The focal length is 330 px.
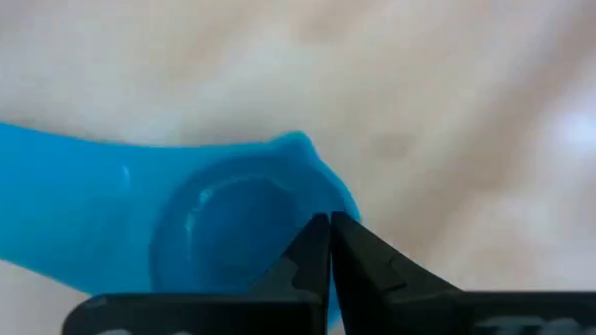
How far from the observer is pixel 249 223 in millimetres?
126

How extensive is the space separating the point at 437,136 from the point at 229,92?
9.4cm

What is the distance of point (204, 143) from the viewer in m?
0.122

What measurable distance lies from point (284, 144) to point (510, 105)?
0.379 ft

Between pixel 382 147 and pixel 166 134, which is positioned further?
pixel 382 147

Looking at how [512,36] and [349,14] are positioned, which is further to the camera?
[512,36]

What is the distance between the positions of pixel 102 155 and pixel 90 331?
0.089 m

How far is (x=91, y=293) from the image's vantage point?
113 mm

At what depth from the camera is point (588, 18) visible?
17.1 cm

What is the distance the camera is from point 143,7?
0.114 metres

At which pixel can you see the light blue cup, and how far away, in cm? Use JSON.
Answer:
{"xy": [154, 227], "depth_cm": 11.6}

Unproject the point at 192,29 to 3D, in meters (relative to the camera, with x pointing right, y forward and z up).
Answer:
(-0.038, 0.119, 0.050)

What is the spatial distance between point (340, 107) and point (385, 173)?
0.115 feet

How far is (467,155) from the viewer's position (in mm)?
155

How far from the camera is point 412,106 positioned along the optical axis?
145mm

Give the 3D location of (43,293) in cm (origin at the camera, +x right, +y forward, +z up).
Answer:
(-8.7, 11.1, -4.3)

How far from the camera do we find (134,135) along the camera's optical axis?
4.55 inches
